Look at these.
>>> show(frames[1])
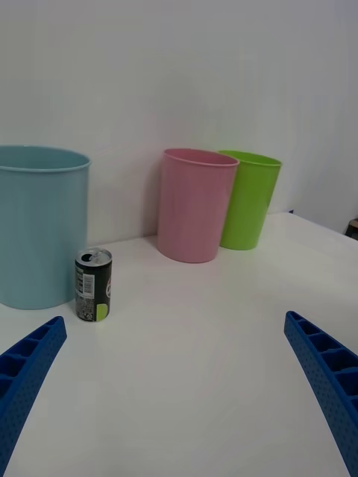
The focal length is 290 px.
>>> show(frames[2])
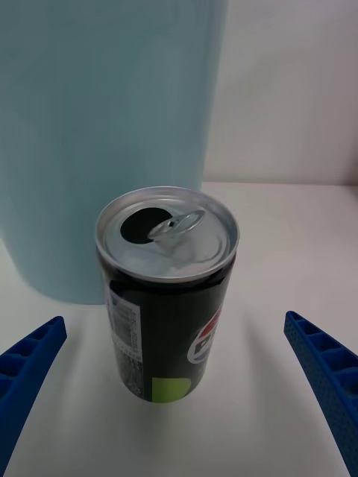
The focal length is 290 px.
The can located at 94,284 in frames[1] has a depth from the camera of 42 centimeters.
